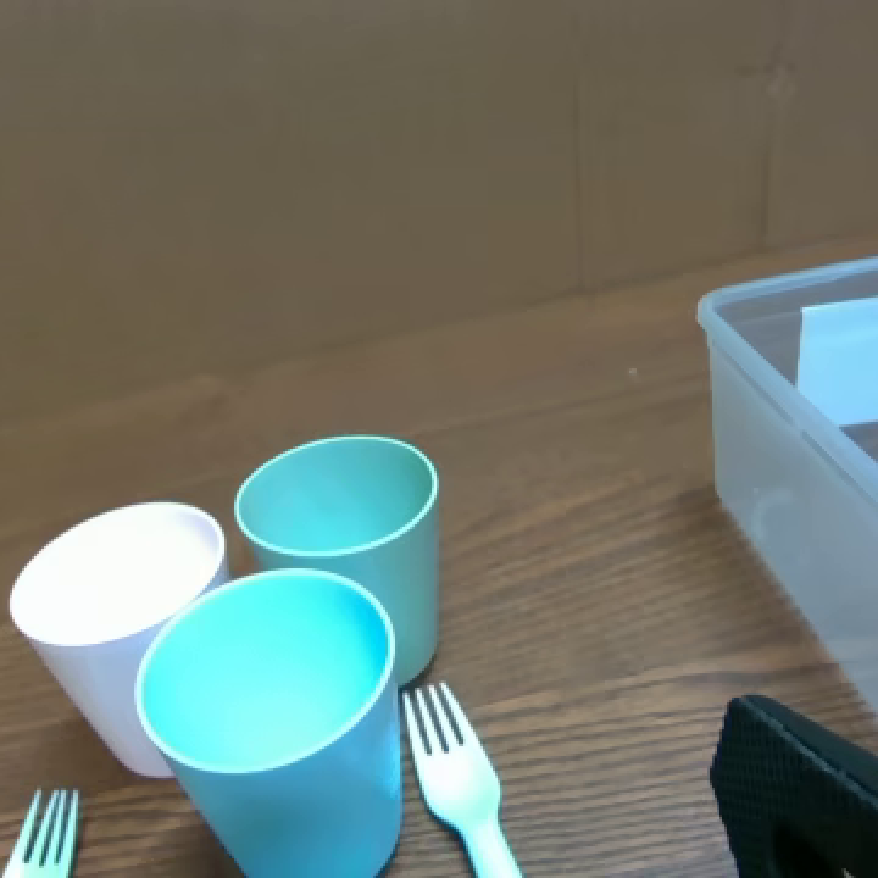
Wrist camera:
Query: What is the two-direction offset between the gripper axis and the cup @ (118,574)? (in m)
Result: left 0.083 meters, down 0.107 meters
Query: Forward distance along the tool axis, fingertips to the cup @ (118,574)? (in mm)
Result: around 180 millimeters
